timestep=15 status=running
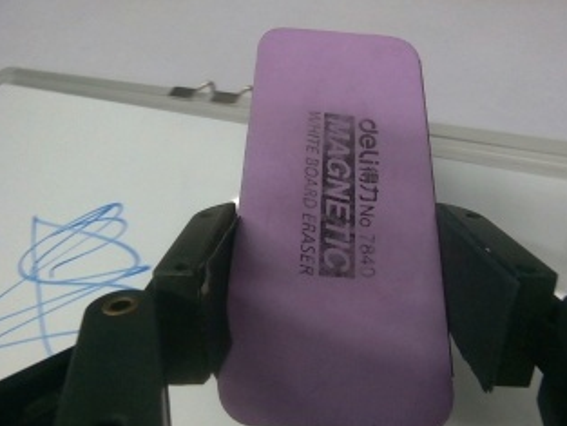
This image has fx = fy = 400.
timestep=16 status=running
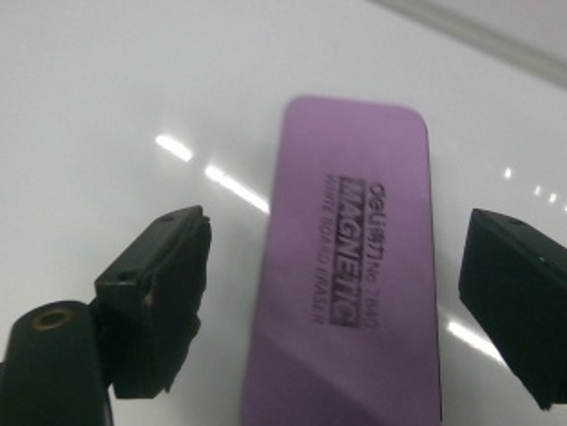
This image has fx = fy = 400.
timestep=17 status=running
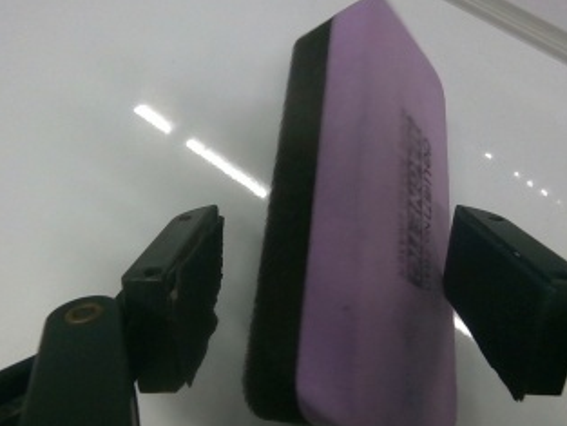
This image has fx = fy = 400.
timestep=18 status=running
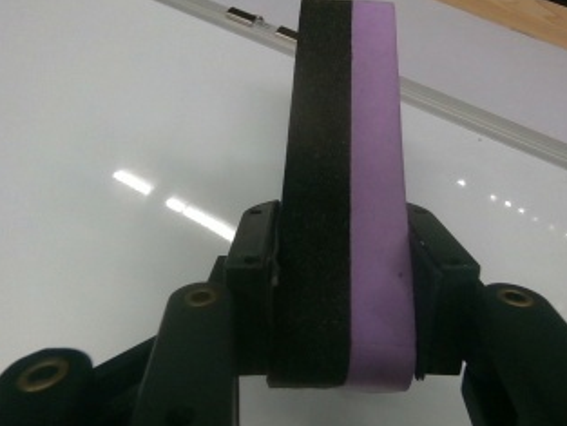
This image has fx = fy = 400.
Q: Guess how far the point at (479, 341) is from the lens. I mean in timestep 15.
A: The z-distance from the camera to the point at (479, 341) is 7.5 cm.
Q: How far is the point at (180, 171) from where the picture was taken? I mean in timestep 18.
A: From the lens, the point at (180, 171) is about 18.3 cm away.
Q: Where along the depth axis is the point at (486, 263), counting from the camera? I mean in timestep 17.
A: The distance from the camera to the point at (486, 263) is 7.8 cm.
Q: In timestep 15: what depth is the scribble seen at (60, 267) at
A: The camera is separated from the scribble seen at (60, 267) by 21.5 cm.
